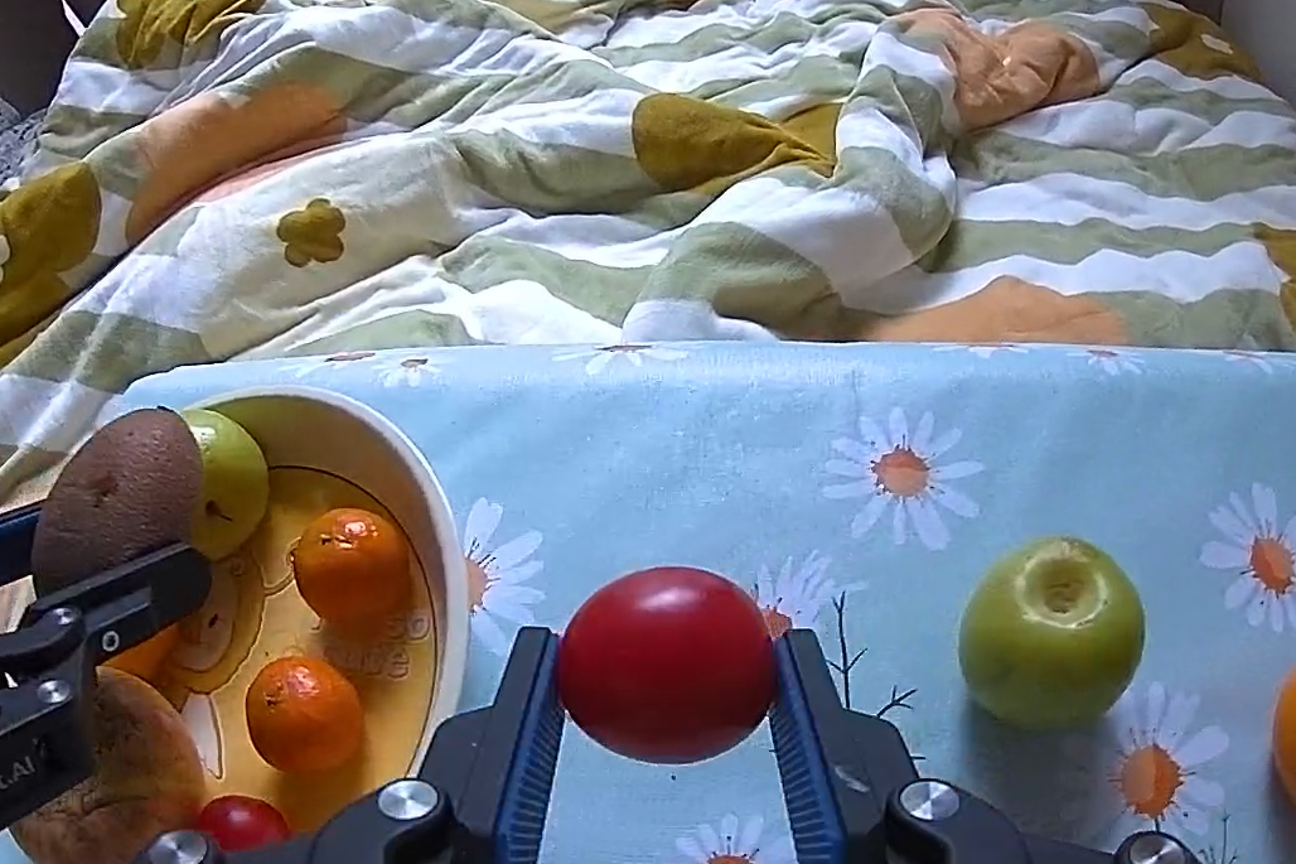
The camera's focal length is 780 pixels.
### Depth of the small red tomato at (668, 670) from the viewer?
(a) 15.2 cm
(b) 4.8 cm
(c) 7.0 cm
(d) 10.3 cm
(d)

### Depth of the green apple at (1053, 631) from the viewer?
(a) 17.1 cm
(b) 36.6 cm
(a)

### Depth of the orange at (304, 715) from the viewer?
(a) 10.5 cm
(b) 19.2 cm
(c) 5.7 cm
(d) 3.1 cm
(b)

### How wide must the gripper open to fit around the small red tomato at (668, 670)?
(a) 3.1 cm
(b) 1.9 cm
(a)

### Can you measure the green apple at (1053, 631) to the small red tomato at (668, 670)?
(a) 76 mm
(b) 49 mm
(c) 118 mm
(c)

